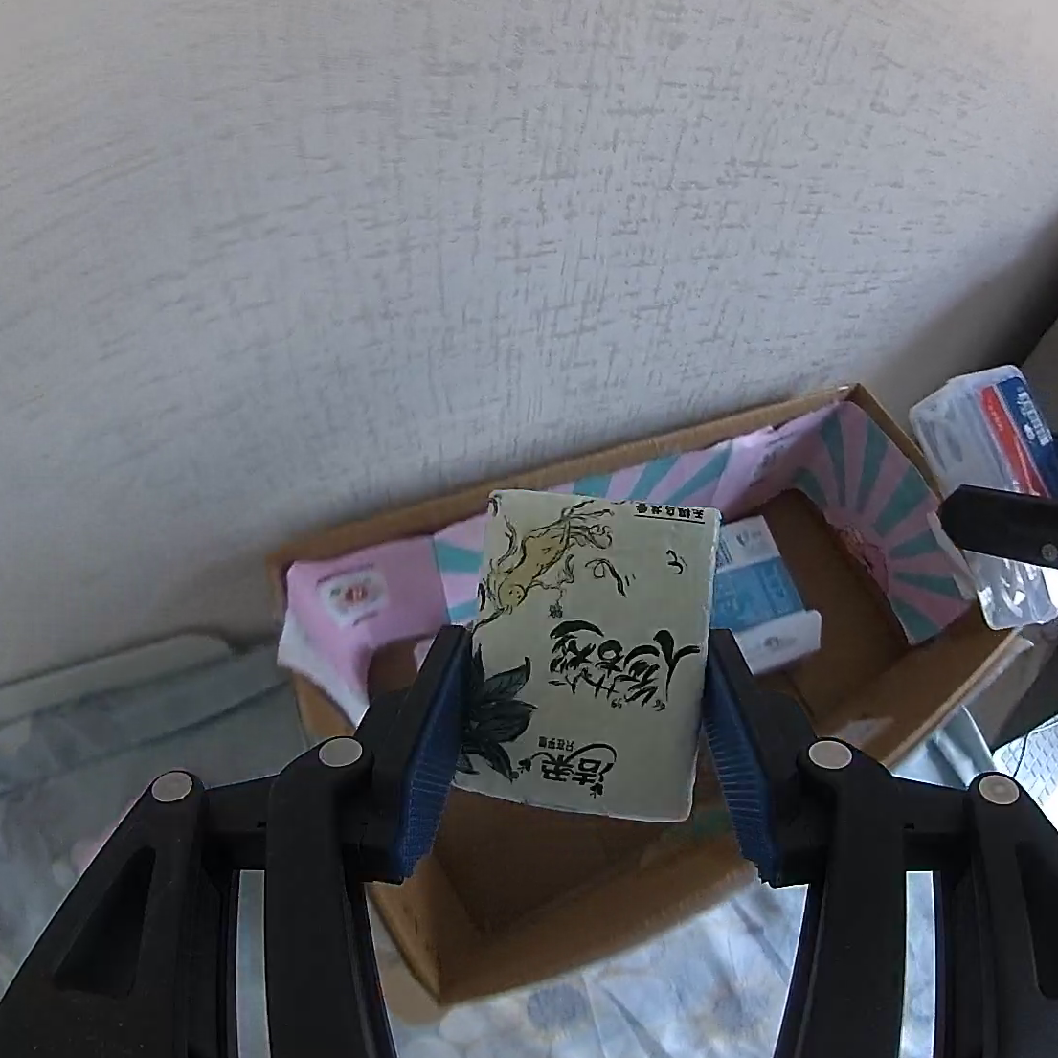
The breadth of the pale green tissue pack at x=596, y=655 is about 44 mm.
Going straight from the blue-white pack at x=754, y=597 to the pale green tissue pack at x=596, y=655 covers 229 mm.
As for the pale green tissue pack at x=596, y=655 and the blue-white pack at x=754, y=597, the farther away is the blue-white pack.
